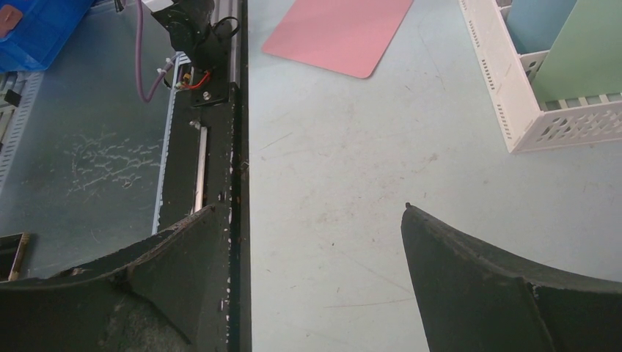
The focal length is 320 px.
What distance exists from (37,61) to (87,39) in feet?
0.361

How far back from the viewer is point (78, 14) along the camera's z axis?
2.432 feet

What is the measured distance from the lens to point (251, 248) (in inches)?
17.16

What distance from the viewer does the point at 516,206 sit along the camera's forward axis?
0.383 meters

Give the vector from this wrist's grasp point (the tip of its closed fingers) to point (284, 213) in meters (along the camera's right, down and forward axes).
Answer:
(-0.039, 0.035, 0.297)

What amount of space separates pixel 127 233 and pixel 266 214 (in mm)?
225

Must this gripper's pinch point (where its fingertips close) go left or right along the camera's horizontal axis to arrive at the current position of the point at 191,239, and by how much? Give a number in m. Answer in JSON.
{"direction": "left", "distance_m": 0.042}

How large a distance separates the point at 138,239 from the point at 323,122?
1.096 feet

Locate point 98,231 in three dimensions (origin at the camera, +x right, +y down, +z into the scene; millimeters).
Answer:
(-342, 88, 497)

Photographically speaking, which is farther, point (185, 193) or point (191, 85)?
point (191, 85)

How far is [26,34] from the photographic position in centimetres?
64.1

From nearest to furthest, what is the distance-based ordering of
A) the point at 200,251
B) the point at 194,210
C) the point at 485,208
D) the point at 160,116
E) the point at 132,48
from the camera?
the point at 200,251 < the point at 485,208 < the point at 194,210 < the point at 160,116 < the point at 132,48

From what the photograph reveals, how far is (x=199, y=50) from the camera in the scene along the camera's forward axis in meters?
0.533

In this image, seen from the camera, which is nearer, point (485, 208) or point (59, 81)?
point (485, 208)

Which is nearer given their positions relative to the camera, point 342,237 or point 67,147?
point 342,237

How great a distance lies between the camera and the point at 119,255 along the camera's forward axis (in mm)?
88

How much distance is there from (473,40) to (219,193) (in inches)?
18.07

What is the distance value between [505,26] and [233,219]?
43.6cm

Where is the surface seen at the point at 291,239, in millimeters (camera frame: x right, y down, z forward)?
(-30, 86, 429)

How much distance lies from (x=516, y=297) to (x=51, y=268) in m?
0.630

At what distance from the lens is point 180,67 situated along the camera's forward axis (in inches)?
24.10

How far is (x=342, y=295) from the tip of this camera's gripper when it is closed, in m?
0.272

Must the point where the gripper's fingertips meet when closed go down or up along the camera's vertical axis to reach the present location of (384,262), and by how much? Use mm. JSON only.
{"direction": "down", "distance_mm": 90}

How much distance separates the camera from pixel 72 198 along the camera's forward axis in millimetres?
537

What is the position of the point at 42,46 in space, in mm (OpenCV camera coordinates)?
(-584, -279, 673)

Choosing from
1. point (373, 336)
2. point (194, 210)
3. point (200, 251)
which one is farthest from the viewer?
point (194, 210)

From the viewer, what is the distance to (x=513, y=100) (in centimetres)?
38.2
